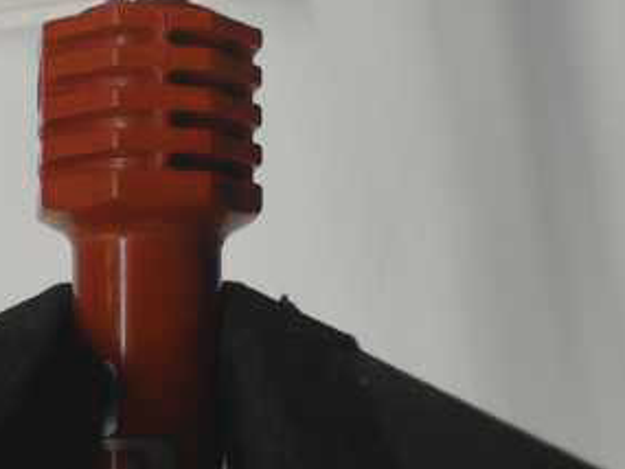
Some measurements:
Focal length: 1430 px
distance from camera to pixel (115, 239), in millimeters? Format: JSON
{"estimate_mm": 147}

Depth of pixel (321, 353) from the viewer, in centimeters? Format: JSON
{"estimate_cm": 12.2}

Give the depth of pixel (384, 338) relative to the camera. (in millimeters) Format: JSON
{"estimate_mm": 260}

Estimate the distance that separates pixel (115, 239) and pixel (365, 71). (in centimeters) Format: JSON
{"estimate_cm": 12.1}

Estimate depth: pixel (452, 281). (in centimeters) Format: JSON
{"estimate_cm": 26.1}

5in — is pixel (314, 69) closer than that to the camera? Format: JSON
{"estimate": false}

